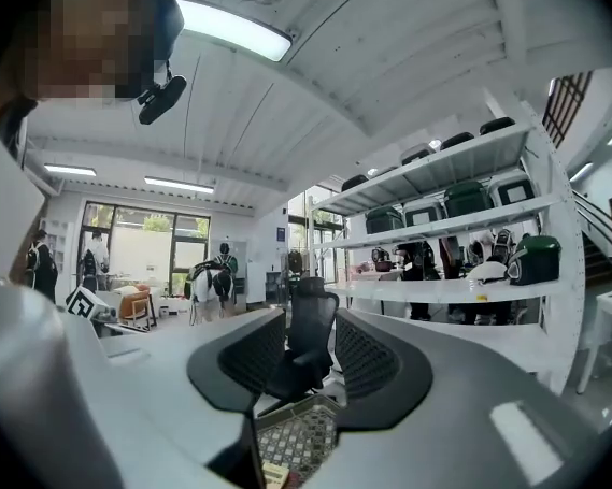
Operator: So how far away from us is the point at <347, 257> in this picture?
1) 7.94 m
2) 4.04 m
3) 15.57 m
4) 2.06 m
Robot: 4)
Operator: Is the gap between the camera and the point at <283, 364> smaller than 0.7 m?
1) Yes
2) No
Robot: 2)
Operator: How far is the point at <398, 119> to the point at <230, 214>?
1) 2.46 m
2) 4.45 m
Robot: 2)
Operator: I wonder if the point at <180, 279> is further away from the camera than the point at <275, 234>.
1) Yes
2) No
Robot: 2)
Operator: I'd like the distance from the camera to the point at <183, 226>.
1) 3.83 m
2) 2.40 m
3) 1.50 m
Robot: 1)
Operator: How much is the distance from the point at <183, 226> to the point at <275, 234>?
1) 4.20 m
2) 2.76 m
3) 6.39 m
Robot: 2)
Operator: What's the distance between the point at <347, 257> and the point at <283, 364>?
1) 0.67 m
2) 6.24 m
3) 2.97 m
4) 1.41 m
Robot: 4)
